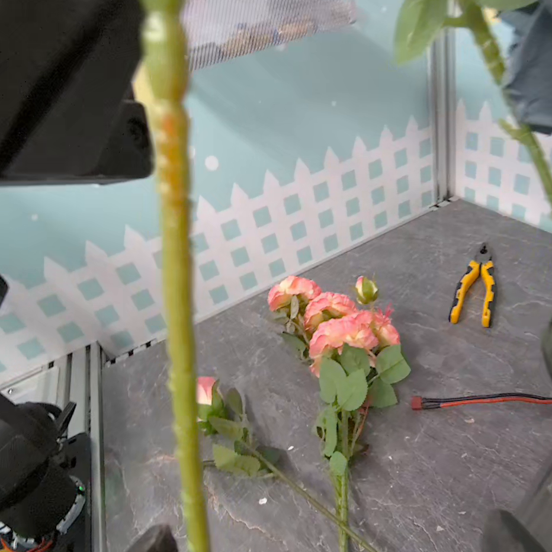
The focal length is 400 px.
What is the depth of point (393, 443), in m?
0.413
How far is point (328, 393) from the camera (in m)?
0.438
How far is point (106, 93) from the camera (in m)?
0.077
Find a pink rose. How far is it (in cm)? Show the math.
Position in the image: (293, 286)
Edges: (268, 297), (315, 284)
Apparent size = √((315 - 268)² + (297 - 284)²) = 49 px
Actual size ≈ 6.7 cm
Depth = focal length · actual size / apparent size = 400 · 6.7 / 49 = 54.7 cm
